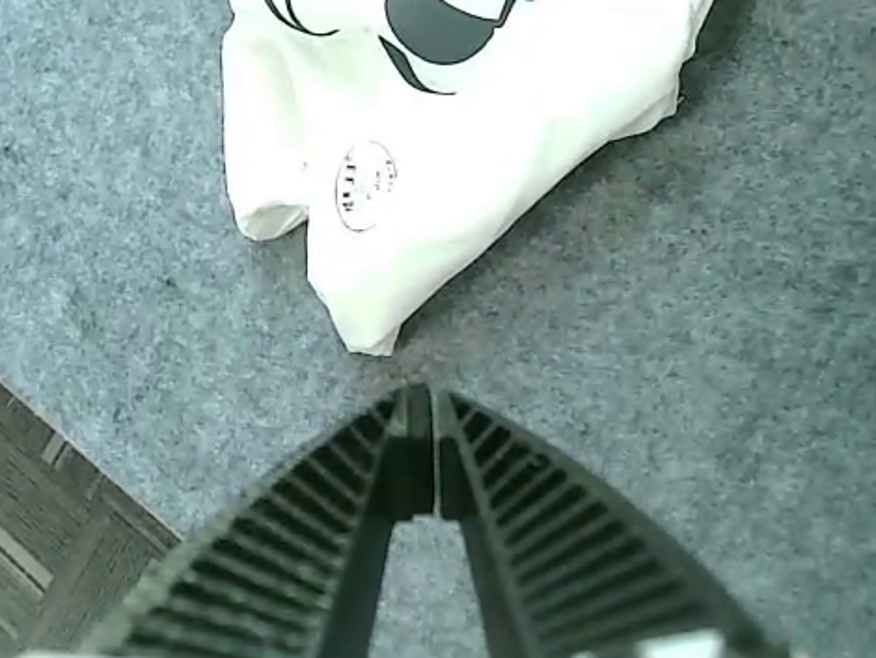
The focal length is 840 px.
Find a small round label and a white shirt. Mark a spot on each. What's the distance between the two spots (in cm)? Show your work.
Small round label: at (366, 174), depth ≈ 23.7 cm
White shirt: at (470, 0), depth ≈ 23.3 cm
Offset in the image plane ≈ 5.6 cm
Depth offset = 23.7 - 23.3 = 0.4 cm
Distance = sqrt(offset in the image plane^2 + depth offset^2) = sqrt(5.6^2 + 0.4^2) = 5.6 cm
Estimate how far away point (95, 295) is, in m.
0.280
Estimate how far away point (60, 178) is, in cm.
28.7
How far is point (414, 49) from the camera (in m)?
0.235
